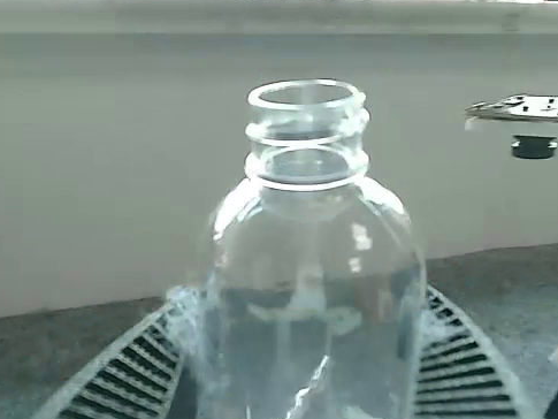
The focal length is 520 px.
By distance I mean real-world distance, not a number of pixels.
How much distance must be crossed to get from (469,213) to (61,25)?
438 mm

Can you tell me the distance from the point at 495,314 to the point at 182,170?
29.9cm

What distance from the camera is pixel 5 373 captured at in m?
0.368

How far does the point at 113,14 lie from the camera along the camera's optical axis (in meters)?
0.368

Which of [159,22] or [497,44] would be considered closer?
[159,22]

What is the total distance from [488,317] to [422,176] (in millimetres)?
153

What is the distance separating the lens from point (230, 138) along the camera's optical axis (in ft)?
1.505

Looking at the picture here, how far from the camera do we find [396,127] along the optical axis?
513 millimetres

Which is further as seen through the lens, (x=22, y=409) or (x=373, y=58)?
(x=373, y=58)

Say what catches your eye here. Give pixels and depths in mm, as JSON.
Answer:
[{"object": "bottle", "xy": [308, 272], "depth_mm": 111}]

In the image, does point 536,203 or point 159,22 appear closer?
point 159,22

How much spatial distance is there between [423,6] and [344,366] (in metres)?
0.412

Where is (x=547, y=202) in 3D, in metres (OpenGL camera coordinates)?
(0.299, 0.008, -0.606)

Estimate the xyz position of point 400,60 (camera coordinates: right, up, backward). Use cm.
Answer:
(11.2, 13.8, -49.2)

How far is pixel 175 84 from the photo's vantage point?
16.85 inches

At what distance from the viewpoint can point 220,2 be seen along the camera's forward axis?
1.278ft

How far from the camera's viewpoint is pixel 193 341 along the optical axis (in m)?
0.113

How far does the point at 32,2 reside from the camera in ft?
1.139
